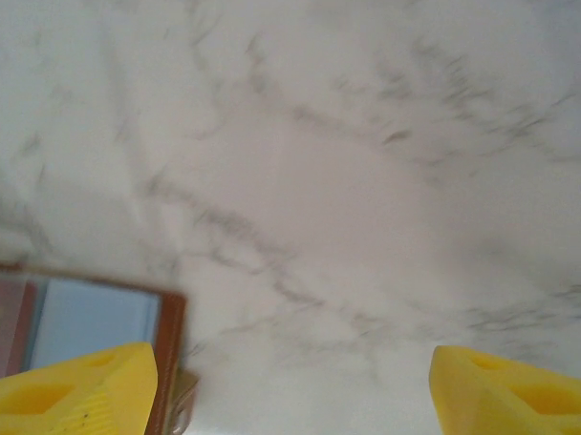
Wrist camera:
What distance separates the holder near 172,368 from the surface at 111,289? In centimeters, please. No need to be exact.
Roughly 5 cm.

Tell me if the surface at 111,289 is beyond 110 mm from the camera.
Yes.

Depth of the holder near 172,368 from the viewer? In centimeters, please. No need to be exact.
The holder near 172,368 sits about 20 cm away.

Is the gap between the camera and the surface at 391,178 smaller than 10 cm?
No.

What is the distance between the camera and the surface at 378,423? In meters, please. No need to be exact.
That's 0.20 m.

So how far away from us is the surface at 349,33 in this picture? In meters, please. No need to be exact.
About 0.23 m.

